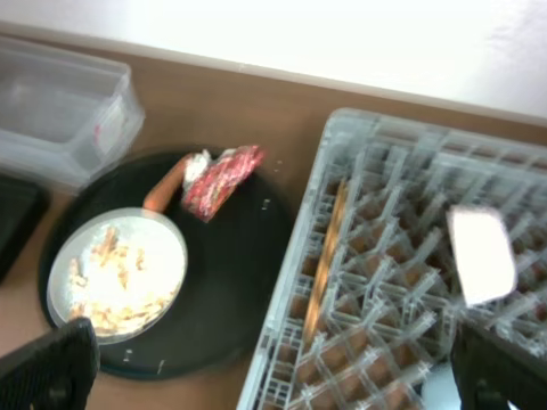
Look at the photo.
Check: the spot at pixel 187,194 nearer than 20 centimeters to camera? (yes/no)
No
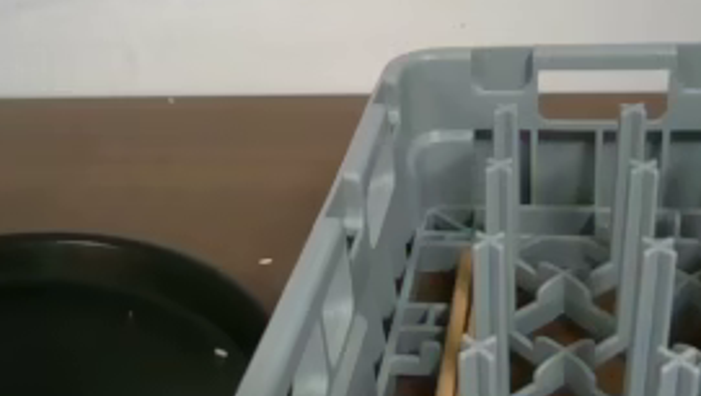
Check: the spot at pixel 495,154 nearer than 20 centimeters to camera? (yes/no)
No
